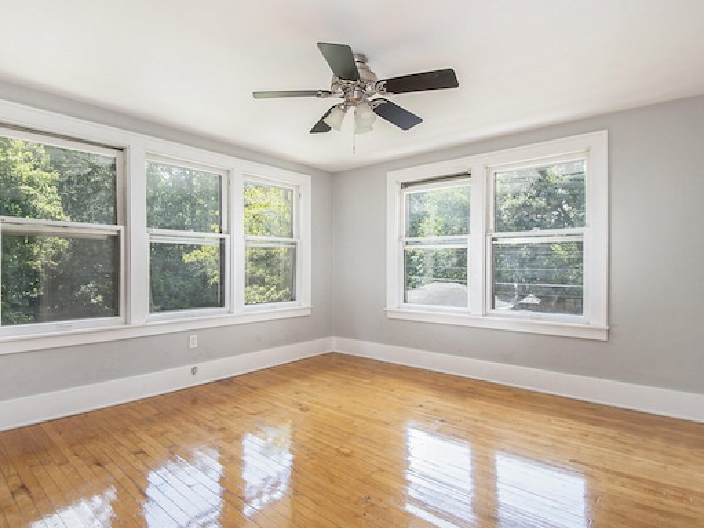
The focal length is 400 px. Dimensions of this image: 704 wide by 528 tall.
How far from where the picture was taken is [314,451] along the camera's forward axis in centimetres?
263

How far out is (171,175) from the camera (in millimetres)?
3817

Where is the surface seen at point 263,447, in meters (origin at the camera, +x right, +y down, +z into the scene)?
(-0.60, 1.22, 2.66)

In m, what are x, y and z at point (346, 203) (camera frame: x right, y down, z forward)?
(-0.09, -0.84, 5.45)

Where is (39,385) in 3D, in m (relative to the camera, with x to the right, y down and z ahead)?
(-2.39, 0.92, 2.94)

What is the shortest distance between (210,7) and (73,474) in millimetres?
2701

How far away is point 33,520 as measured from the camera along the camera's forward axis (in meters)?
1.84

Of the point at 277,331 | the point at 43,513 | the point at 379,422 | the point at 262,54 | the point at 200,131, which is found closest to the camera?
the point at 43,513

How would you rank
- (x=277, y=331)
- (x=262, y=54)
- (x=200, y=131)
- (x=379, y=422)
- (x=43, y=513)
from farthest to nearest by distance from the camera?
(x=277, y=331) → (x=200, y=131) → (x=379, y=422) → (x=262, y=54) → (x=43, y=513)

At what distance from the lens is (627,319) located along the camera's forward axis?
351cm

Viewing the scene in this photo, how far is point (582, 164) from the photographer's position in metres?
3.78

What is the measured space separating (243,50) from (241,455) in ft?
8.37

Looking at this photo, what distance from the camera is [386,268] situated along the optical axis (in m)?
5.04

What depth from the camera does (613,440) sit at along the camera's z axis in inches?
113

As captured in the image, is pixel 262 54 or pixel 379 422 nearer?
pixel 262 54

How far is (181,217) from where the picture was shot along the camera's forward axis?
12.8 ft

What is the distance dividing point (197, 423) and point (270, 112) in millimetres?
2597

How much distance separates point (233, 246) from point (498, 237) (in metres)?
2.82

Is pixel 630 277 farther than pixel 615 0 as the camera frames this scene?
Yes

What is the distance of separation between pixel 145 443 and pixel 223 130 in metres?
2.79

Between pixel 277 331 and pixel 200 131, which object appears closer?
pixel 200 131

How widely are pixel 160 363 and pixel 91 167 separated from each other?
6.10 feet

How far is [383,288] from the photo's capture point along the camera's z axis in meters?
5.08
